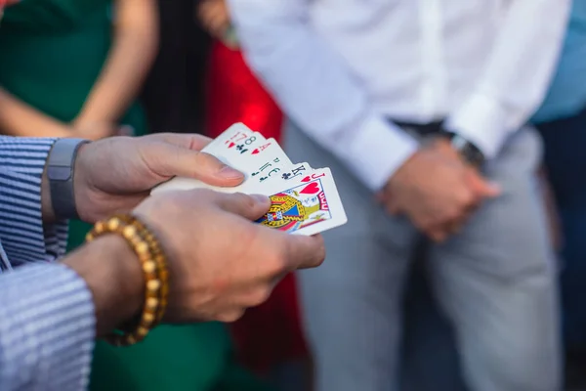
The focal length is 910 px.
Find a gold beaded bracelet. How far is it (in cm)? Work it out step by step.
Location: (149, 271)
Endpoints: (130, 215), (147, 333)
Apparent size = √((147 - 130)² + (333 - 215)²) = 119 px
Physical size ≈ 6.6 cm
Distance = focal length · physical size / apparent size = 910 · 6.6 / 119 = 50.5 cm
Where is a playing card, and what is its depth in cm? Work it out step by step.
Location: (306, 205)
Endpoints: (258, 220), (339, 195)
Apparent size = √((339 - 258)² + (220 - 195)²) = 85 px
Physical size ≈ 5.3 cm
Distance = focal length · physical size / apparent size = 910 · 5.3 / 85 = 56.7 cm
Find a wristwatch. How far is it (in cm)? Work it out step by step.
Location: (62, 176)
Endpoints: (62, 218), (64, 139)
Apparent size = √((64 - 62)² + (218 - 139)²) = 79 px
Physical size ≈ 5.5 cm
Distance = focal length · physical size / apparent size = 910 · 5.5 / 79 = 63.4 cm
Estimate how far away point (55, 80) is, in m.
0.90
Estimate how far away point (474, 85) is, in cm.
86.9
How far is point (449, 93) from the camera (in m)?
0.86
